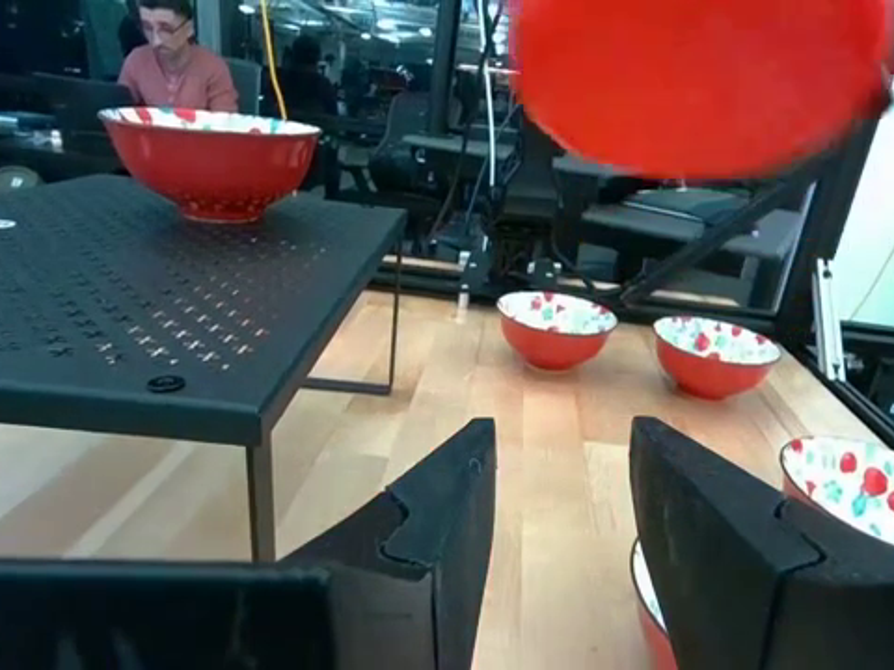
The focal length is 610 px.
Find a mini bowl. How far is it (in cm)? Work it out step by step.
Location: (544, 343)
Edges: (502, 323), (606, 340)
Apparent span = sqrt((606 - 502)^2 + (340 - 323)^2) = 105 px
True span: about 10.1 cm
Distance = focal length * true span / apparent span = 610 * 10.1 / 105 = 58.7 cm
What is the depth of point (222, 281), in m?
0.259
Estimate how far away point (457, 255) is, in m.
0.904
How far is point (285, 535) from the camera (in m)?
0.340
